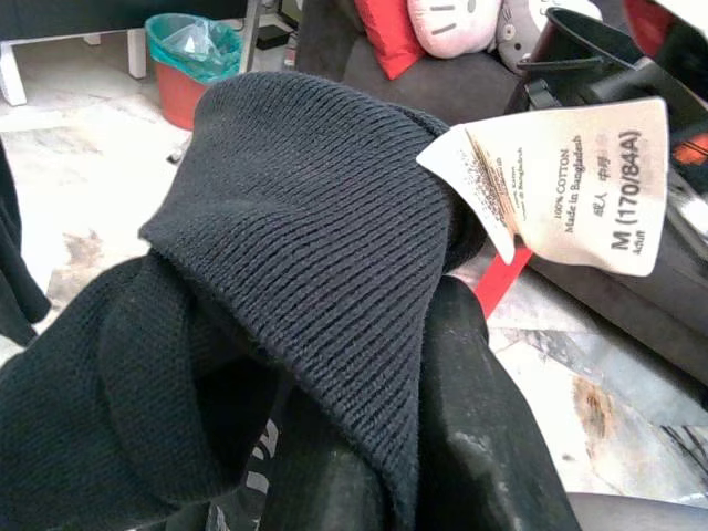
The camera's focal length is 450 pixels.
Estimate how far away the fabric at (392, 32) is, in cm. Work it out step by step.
Actual span: about 9.3 cm
Edge pixels: (369, 41), (411, 26)
Span in the image = sqrt((411 - 369)^2 + (41 - 26)^2) = 45 px
Distance from the camera = focal length * actual span / span in the image = 450 * 9.3 / 45 = 93.0 cm
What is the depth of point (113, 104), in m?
1.03
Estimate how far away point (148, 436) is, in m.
0.07
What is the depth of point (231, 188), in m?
0.08
